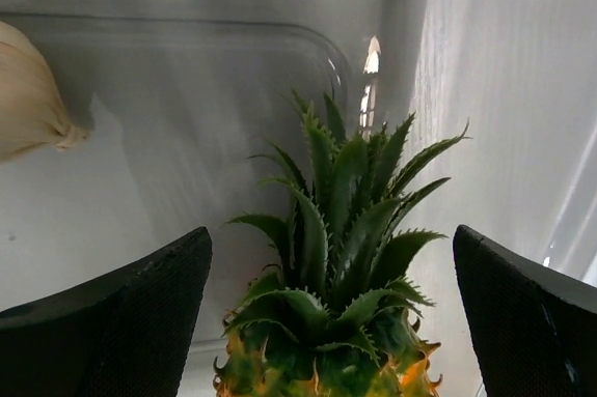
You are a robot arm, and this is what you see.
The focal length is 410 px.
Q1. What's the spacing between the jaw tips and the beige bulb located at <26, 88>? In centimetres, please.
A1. 11 centimetres

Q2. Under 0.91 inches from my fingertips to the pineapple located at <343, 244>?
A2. yep

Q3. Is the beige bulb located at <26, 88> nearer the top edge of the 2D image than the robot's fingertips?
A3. yep

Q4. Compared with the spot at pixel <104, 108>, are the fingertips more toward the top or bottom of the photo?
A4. bottom

